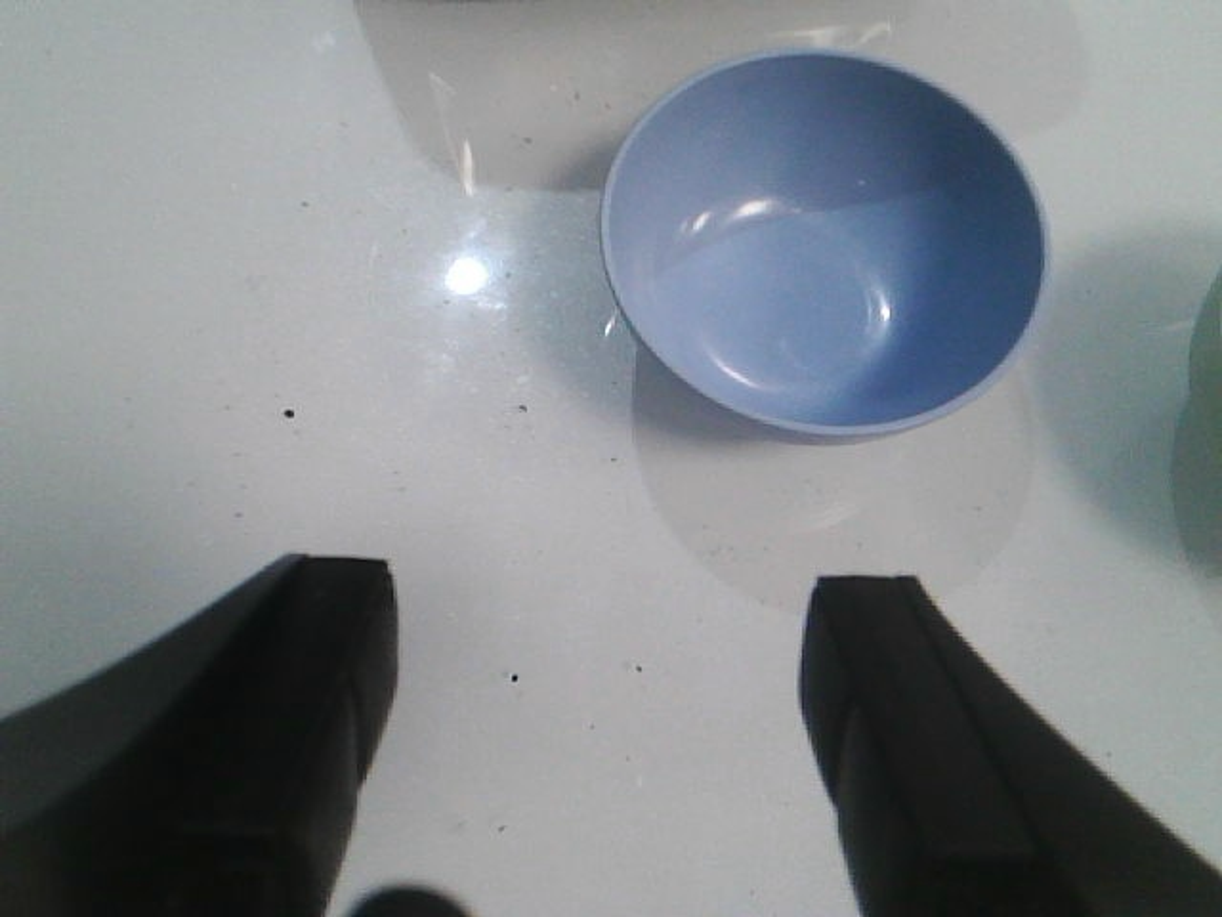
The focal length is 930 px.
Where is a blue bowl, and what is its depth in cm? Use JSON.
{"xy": [825, 234], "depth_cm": 33.8}
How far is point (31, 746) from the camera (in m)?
0.074
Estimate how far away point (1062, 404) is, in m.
0.323
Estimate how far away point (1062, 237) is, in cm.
34.8
